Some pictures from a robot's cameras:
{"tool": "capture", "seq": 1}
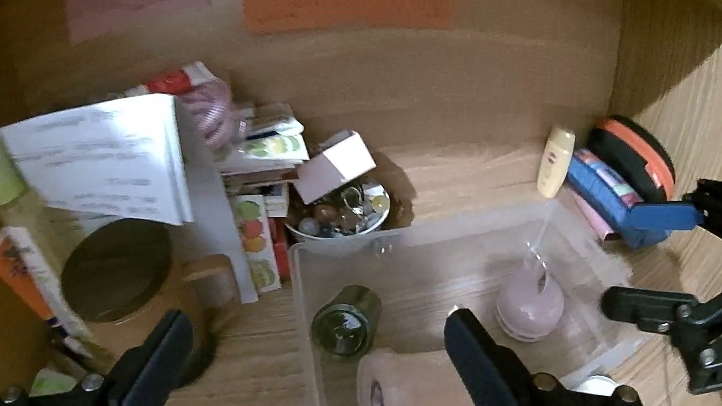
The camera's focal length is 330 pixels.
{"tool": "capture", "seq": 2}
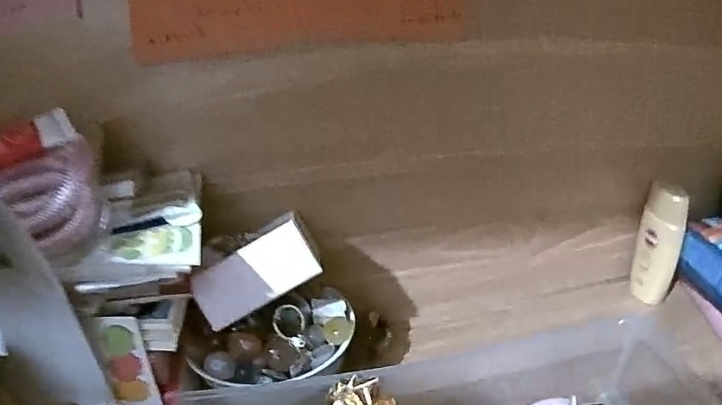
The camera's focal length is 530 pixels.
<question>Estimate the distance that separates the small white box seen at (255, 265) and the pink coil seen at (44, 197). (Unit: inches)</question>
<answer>The 3D distance between the small white box seen at (255, 265) and the pink coil seen at (44, 197) comes to 4.7 in.</answer>
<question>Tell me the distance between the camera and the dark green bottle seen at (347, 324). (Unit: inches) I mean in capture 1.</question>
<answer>The camera sees the dark green bottle seen at (347, 324) at a depth of 7.9 in.</answer>
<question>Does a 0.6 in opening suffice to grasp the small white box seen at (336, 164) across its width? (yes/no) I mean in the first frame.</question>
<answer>No.</answer>
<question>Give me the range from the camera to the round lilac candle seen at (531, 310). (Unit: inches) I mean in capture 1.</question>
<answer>The picture puts the round lilac candle seen at (531, 310) at a depth of 8.7 in.</answer>
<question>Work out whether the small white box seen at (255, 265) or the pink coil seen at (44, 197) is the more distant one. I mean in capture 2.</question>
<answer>Between the small white box seen at (255, 265) and the pink coil seen at (44, 197), the more distant from the lens is the small white box.</answer>
